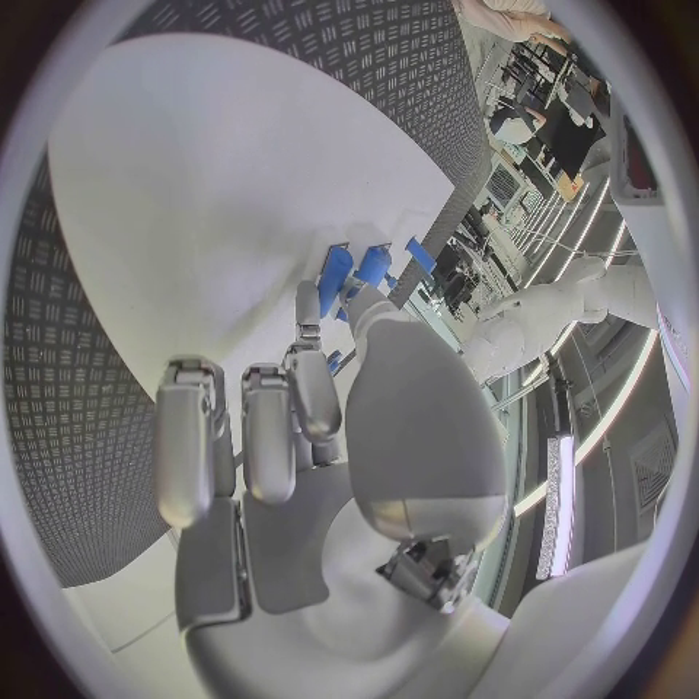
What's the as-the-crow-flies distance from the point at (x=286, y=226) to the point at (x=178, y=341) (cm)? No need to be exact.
approx. 7 cm

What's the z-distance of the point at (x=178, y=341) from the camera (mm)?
approx. 79 mm

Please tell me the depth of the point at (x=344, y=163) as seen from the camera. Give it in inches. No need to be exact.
approx. 3 in

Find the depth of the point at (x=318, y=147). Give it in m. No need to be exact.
approx. 0.07 m

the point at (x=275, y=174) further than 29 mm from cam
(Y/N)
Y

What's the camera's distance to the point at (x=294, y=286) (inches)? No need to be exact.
approx. 5 in

